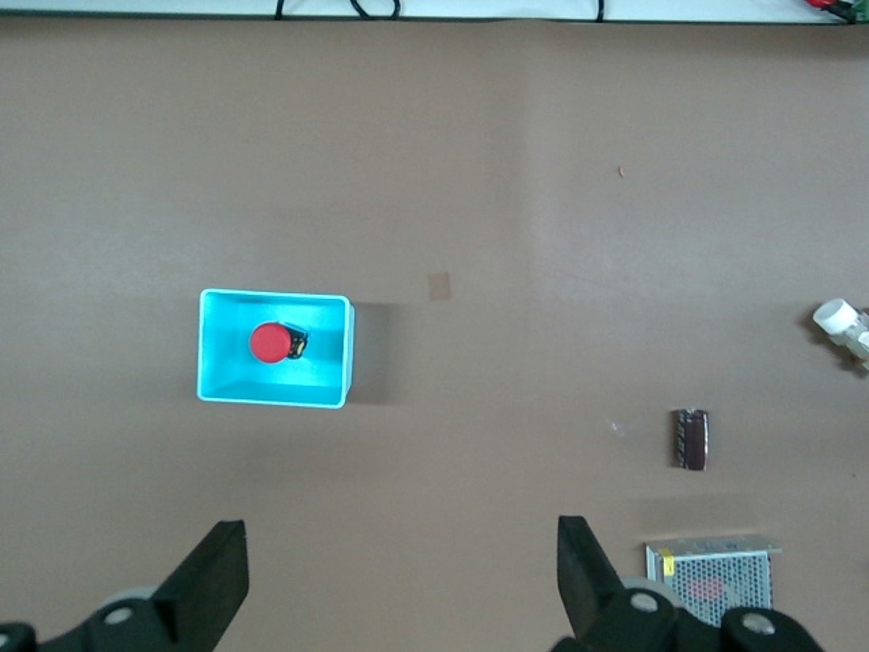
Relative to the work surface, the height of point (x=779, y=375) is 0.0 inches.
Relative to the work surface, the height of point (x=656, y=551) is 0.9 inches.
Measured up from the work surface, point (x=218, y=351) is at 1.5 inches.
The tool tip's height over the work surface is 16.1 inches.
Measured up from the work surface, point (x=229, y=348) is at 0.8 inches.
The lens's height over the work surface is 22.4 inches.
